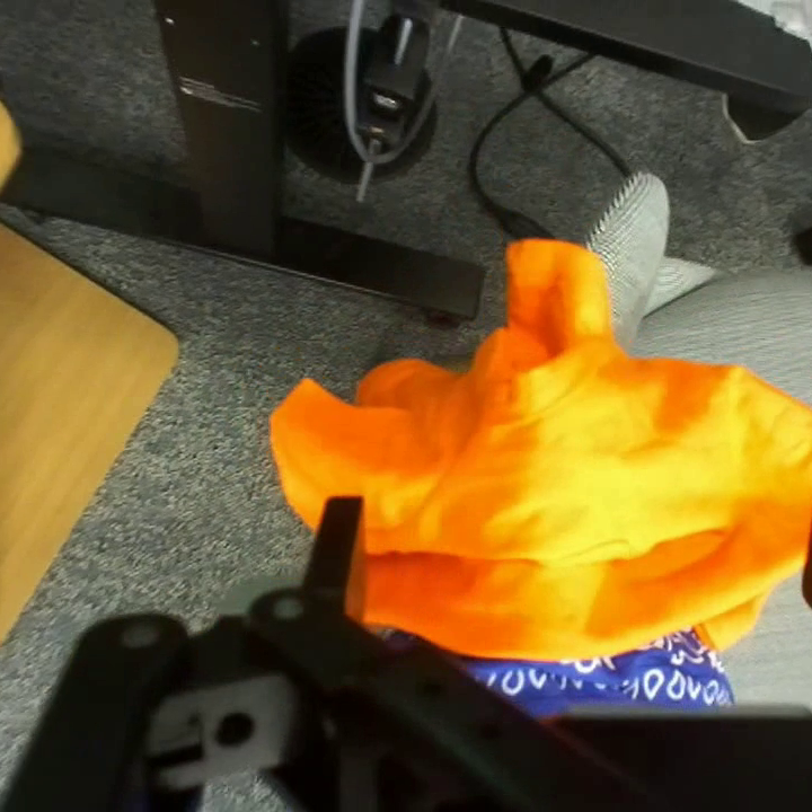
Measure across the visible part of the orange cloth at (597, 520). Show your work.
True size ≈ 18.1 cm
Endpoints: (376, 368), (750, 625)
Size in the image = sqrt((750 - 376)^2 + (625 - 368)^2) = 454 px
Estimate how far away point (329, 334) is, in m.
1.099
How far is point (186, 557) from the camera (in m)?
1.040
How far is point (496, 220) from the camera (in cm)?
116.4
